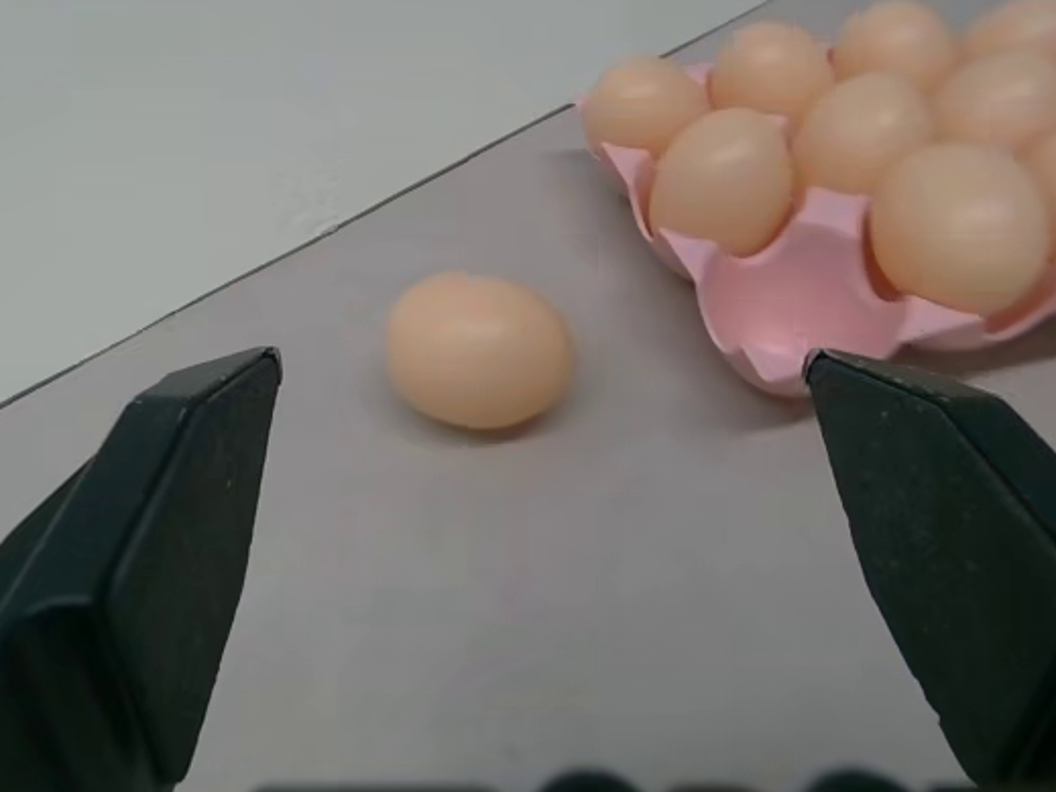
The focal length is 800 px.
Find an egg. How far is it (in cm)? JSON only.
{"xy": [479, 353], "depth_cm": 18.8}
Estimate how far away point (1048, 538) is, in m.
0.062
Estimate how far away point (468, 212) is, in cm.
27.4
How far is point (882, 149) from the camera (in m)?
0.224
